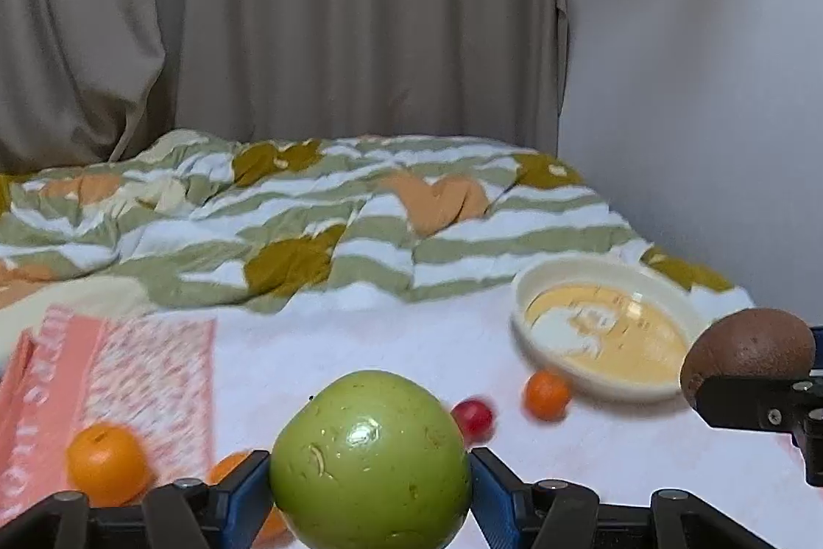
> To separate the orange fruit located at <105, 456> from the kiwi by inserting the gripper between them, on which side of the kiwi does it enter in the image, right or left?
Left
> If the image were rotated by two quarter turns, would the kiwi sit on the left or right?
Left
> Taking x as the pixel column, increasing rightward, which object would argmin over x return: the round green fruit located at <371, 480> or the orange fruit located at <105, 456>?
The orange fruit
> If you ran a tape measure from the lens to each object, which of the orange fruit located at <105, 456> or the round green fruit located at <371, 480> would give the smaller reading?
The round green fruit
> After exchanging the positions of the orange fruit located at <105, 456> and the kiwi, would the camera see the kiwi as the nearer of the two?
No
